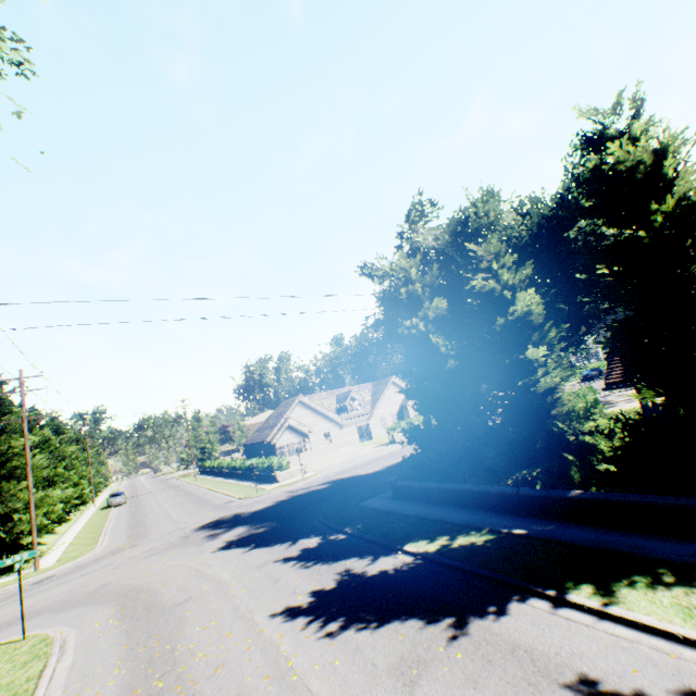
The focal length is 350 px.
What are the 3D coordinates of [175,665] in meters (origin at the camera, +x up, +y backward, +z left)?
(-7.09, -7.78, 3.85)

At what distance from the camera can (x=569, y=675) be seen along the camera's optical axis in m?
5.14

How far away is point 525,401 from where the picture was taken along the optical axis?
11.4 meters

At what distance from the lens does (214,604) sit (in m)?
10.2

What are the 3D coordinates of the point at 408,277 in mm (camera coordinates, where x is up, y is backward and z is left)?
(3153, -15641, -2713)

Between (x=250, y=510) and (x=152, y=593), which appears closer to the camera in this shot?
(x=152, y=593)

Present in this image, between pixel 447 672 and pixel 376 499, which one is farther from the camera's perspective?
pixel 376 499

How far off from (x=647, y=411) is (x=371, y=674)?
11799 mm

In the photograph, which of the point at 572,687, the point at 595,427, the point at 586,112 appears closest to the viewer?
the point at 572,687

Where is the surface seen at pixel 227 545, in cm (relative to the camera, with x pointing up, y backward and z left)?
(-884, -1558, 538)

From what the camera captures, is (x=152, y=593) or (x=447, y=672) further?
(x=152, y=593)

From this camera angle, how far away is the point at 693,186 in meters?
8.23

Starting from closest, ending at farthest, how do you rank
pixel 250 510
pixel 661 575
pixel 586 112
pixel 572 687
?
pixel 572 687, pixel 661 575, pixel 586 112, pixel 250 510

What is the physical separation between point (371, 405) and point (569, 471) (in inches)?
1551

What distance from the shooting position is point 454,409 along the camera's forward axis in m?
13.7

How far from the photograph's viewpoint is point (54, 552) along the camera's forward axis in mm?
23141

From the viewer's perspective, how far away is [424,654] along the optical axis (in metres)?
6.26

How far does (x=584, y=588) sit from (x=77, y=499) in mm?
49849

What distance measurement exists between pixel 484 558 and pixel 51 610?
15728mm

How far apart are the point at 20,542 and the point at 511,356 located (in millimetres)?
29383

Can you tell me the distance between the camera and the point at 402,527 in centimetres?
1223

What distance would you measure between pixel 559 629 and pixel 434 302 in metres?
10.5

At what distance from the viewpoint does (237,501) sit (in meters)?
25.5
